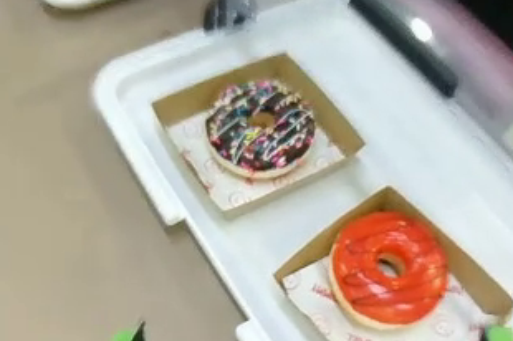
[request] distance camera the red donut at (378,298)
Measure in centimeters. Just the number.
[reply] 42.2
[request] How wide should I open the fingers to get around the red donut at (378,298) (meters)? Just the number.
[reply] 0.088
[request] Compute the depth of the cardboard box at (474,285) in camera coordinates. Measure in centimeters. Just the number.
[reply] 45.8
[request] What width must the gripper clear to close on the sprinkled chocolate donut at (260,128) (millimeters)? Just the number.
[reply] 90
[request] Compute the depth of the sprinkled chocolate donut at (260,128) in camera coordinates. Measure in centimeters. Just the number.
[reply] 49.9
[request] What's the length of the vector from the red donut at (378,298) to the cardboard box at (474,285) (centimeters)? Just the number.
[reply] 9.0
